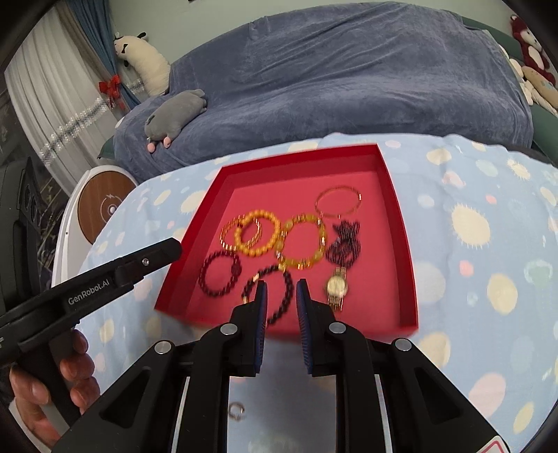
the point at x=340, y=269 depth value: 8.1 inches
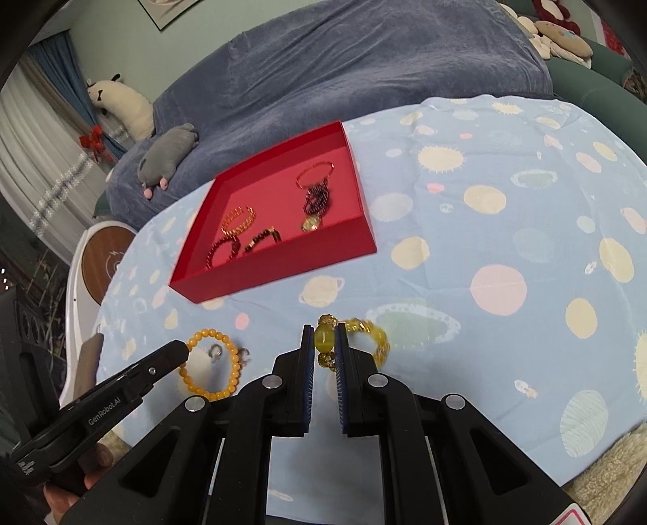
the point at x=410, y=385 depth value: 6.0 inches
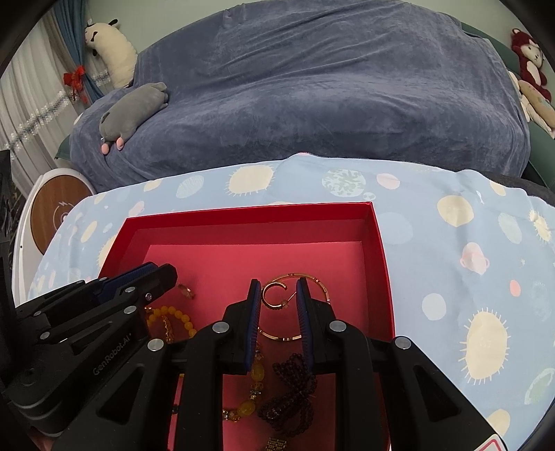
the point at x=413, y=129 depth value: 20.6 inches
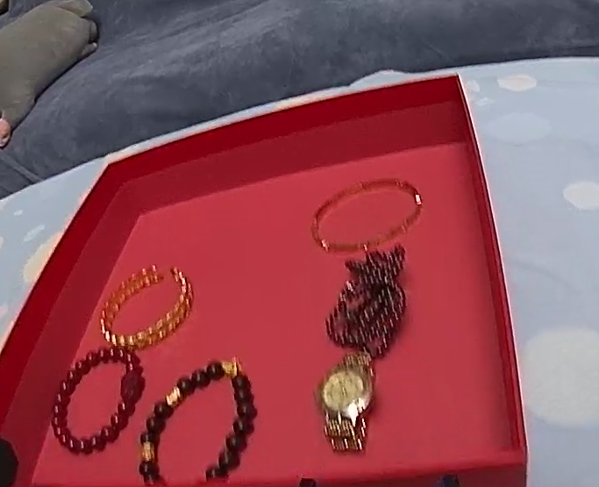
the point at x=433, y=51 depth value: 31.0 inches
